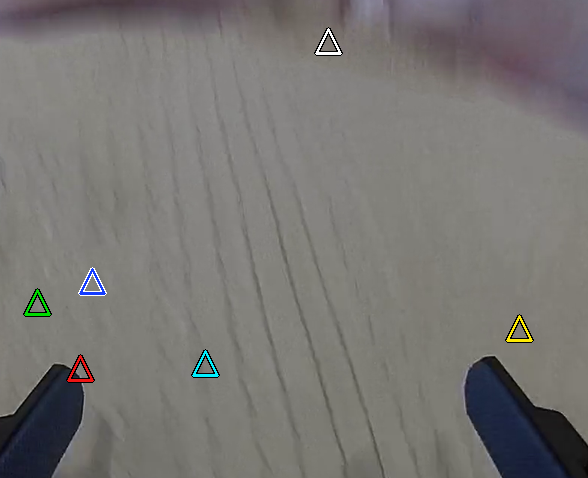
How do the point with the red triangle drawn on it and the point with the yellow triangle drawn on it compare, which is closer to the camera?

point with the red triangle drawn on it

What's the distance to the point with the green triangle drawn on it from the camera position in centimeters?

15.6

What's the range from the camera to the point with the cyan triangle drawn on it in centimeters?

16.2

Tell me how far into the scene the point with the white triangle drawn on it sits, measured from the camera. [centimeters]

37.2

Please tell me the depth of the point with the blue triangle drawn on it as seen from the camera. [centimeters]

17.0

